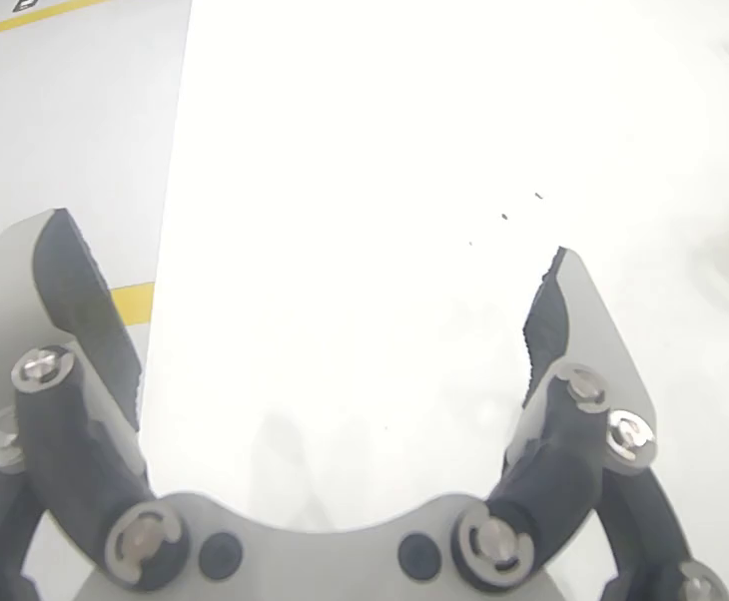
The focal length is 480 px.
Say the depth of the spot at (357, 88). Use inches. 12.4
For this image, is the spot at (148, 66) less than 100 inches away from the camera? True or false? true
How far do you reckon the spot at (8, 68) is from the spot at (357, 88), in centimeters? 186.8
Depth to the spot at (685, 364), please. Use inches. 8.7
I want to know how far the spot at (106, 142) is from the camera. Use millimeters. 1243
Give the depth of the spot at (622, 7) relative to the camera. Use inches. 12.4
